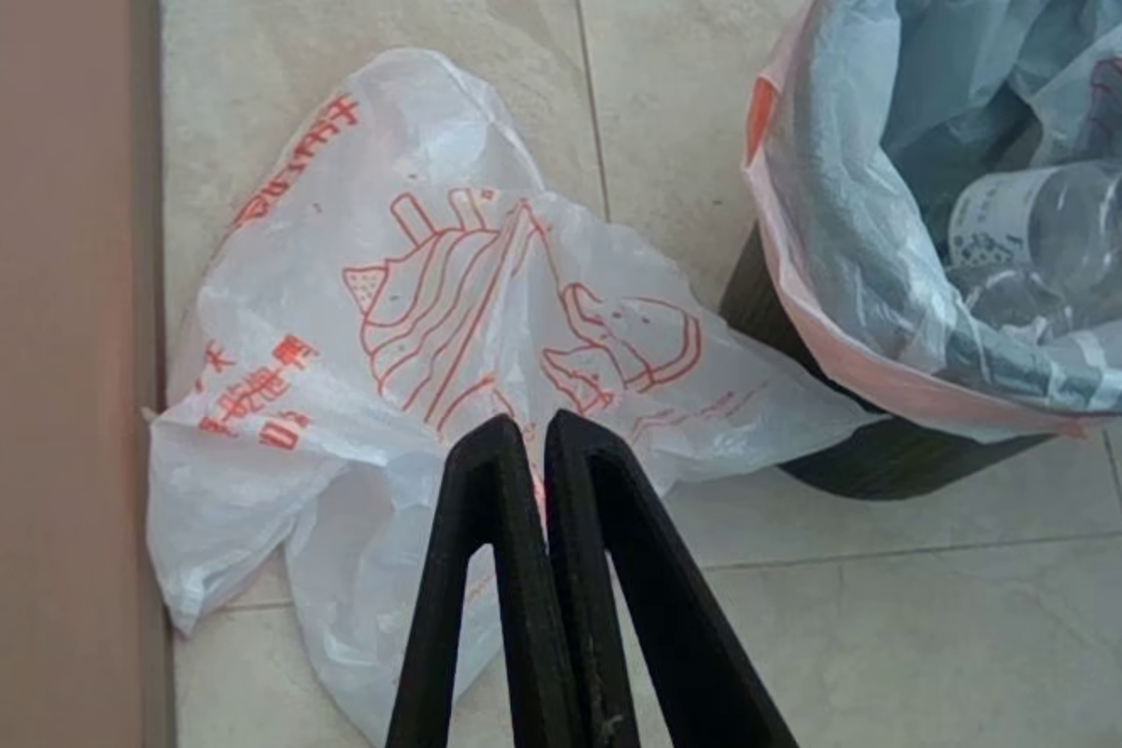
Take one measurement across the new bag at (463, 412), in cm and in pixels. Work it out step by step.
Actual span ≈ 29.6 cm
Opposite edges: (294, 607), (626, 226)
Span in pixels = √((626 - 294)² + (607 - 226)²) = 505 px
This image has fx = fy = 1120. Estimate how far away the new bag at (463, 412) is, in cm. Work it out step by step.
Distance from the camera = focal length × actual span / span in pixels = 1120 × 29.6 / 505 = 65.6 cm
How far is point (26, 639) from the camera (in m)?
0.467
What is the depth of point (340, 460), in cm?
57.4
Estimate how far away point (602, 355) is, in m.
0.636
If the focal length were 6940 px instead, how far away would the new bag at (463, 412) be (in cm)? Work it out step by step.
Distance from the camera = focal length × actual span / span in pixels = 6940 × 29.6 / 505 = 406.8 cm
